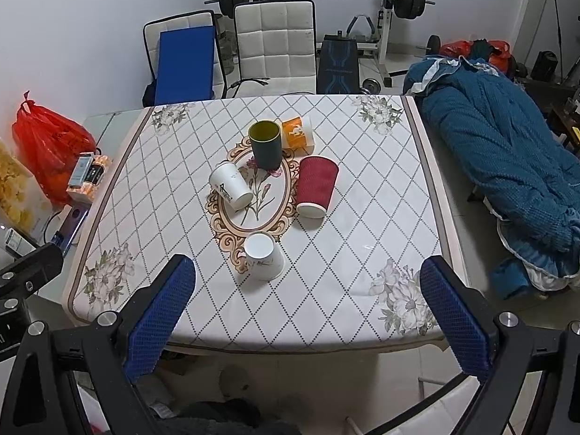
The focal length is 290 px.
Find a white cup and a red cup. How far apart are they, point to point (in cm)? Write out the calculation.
White cup: at (226, 180), depth ≈ 59.1 cm
Red cup: at (317, 174), depth ≈ 58.0 cm
Gap in the image plane ≈ 19.0 cm
Depth gap = 59.1 - 58.0 = 1.1 cm
Distance = sqrt(gap in the image plane^2 + depth gap^2) = sqrt(19.0^2 + 1.1^2) = 19.0 cm
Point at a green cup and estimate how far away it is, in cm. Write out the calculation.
Location: (265, 136)
Edge pixels: (263, 120), (269, 171)
Apparent span = sqrt((269 - 263)^2 + (171 - 120)^2) = 51 px
Real span ≈ 11.8 cm
Depth = focal length * real span / apparent span = 290 * 11.8 / 51 = 67.1 cm
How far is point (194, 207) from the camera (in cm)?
62.2
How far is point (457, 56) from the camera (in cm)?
203.7
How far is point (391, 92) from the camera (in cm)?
206.9
